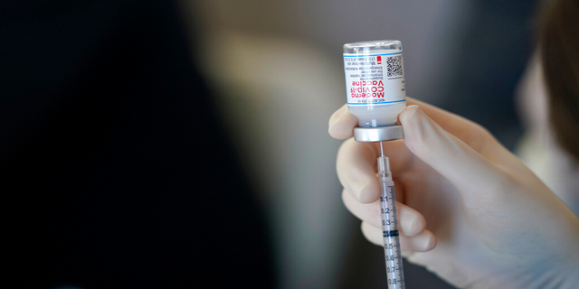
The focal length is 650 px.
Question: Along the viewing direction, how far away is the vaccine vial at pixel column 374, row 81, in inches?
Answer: I'd estimate 10.2 inches.

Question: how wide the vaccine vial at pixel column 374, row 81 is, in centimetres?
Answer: 2.3 centimetres wide.

